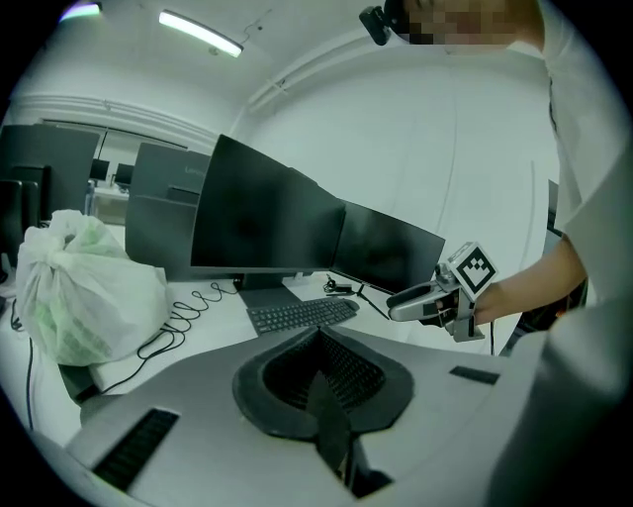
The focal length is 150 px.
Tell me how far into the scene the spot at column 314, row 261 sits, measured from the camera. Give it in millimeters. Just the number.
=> 600
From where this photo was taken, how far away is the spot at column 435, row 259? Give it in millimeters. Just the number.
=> 629
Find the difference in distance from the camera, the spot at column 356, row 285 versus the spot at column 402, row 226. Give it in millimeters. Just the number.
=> 218
